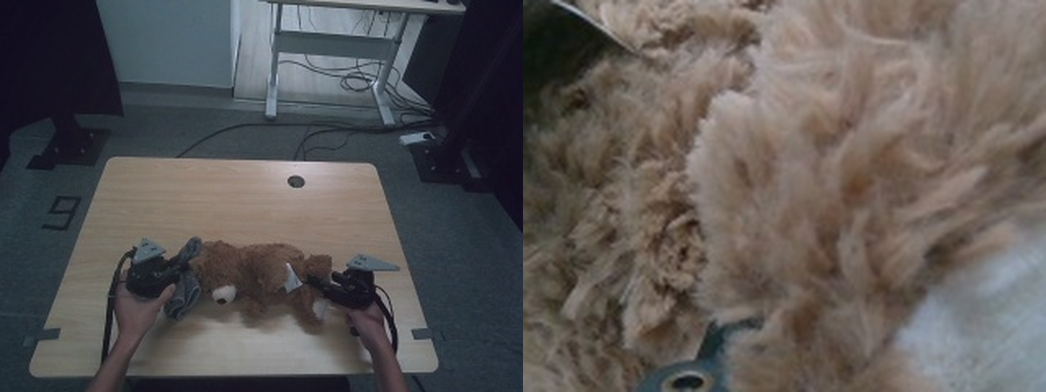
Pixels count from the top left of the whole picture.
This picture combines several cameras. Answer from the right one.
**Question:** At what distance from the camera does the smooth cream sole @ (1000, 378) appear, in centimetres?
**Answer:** approx. 6.7 centimetres

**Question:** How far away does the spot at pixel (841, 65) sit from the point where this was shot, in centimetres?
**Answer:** approx. 7.1 centimetres

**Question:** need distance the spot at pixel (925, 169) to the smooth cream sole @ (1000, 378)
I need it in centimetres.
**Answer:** approx. 2.5 centimetres

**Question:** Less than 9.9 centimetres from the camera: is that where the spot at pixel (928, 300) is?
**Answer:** yes

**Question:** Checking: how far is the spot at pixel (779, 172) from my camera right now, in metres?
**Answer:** approx. 0.071 metres

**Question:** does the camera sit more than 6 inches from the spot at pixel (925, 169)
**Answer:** no

